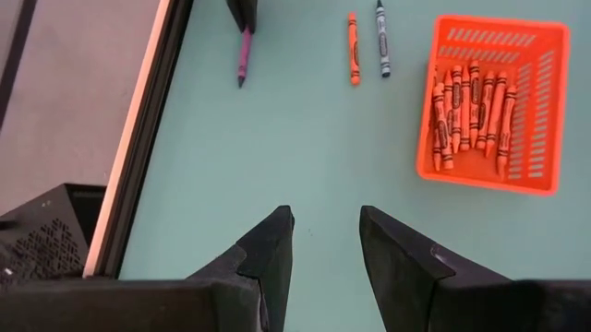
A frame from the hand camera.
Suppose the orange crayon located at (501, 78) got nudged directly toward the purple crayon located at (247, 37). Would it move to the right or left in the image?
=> left
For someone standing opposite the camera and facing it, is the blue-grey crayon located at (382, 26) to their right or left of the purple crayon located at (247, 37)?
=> left
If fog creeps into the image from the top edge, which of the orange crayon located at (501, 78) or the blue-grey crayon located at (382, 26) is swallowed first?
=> the blue-grey crayon
